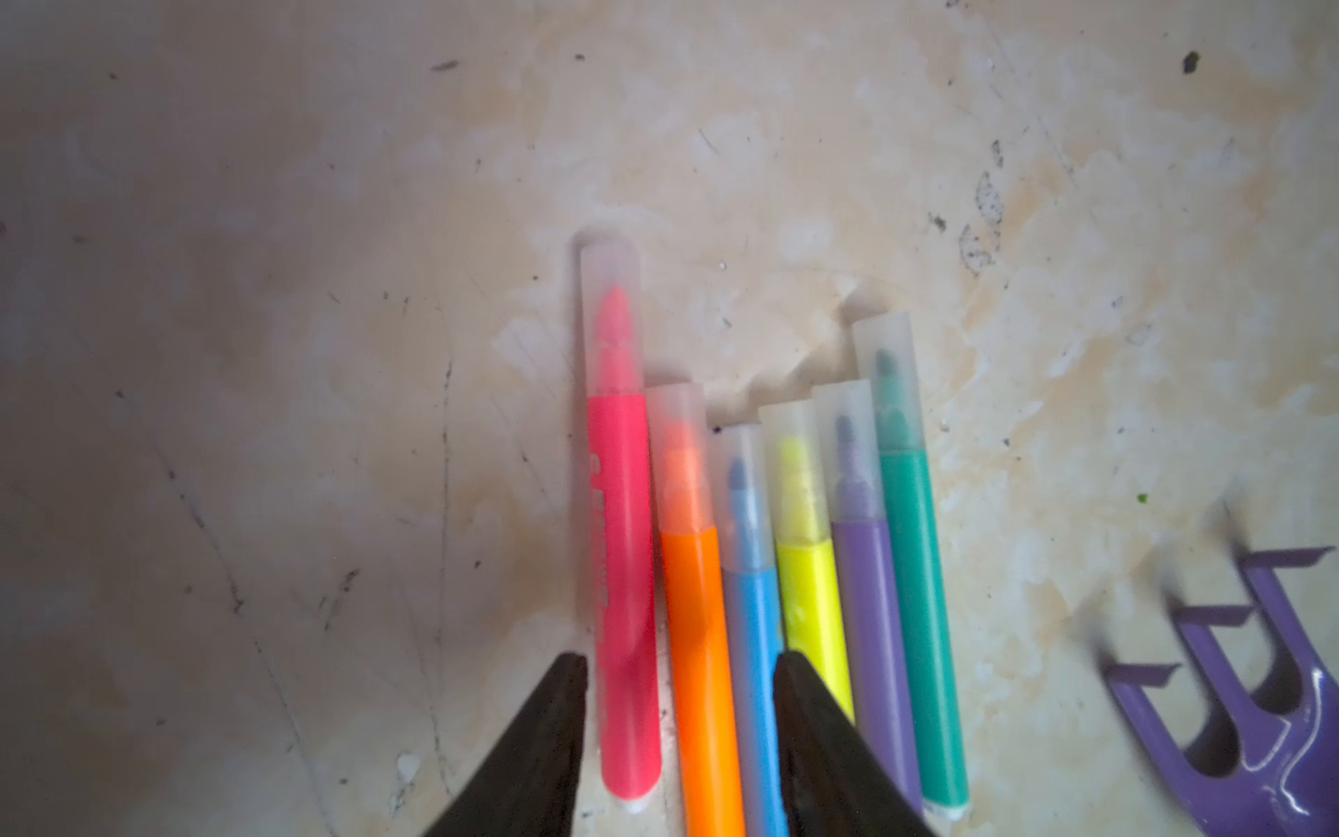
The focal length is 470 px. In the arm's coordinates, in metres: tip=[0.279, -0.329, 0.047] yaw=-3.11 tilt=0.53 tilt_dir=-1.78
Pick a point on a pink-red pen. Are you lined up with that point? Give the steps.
Pink-red pen: at (623, 578)
Going straight down, the gripper lands at: (662, 628)
Offset right in the image: about -0.011 m
Offset up in the image: about 0.013 m
Image right, in the arm's axes = (cos(yaw), sin(yaw)) = (cos(-3.11), sin(-3.11)) = (-1.000, -0.032)
Image up, in the arm's axes = (-sin(yaw), cos(yaw)) = (0.032, -1.000)
Move = offset right * image right + offset up * image up = -0.011 * (-1.000, -0.032) + 0.013 * (0.032, -1.000) = (0.011, -0.013) m
Goal = tip + move = (0.279, -0.329) + (0.011, -0.013) = (0.290, -0.342) m
Length of the move = sqrt(0.011^2 + (-0.013)^2) = 0.017 m
Lined up (within 0.02 m)? 0.017 < 0.02, so yes
